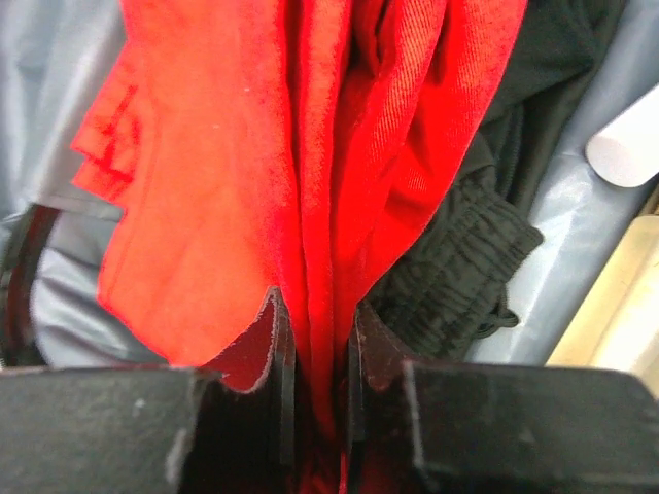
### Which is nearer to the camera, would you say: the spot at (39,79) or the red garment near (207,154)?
The red garment near (207,154)

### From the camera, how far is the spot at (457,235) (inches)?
Roughly 7.5 in

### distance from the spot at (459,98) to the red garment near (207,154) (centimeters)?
Roughly 12.8 cm

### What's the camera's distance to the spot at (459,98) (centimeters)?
Roughly 10.2 cm

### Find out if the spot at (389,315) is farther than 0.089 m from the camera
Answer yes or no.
Yes

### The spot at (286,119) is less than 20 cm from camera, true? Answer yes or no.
Yes

